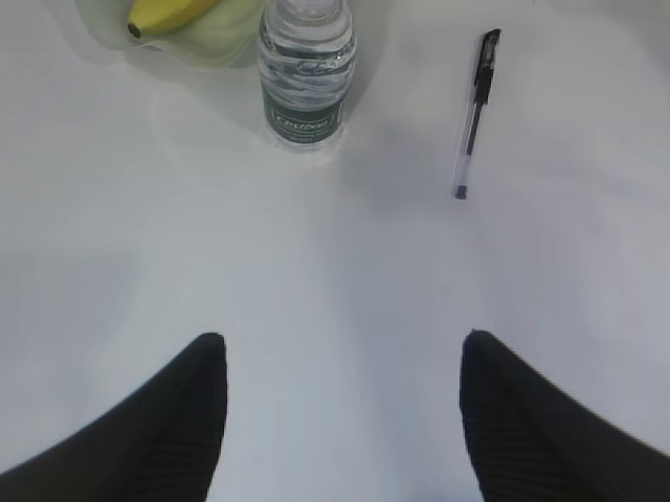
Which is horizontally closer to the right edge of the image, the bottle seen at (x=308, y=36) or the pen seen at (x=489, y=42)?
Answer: The pen
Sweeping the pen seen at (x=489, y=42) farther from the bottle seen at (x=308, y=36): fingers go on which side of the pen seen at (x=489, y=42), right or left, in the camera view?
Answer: Left
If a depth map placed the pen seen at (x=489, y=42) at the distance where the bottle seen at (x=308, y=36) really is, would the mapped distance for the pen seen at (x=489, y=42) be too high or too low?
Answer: Too low
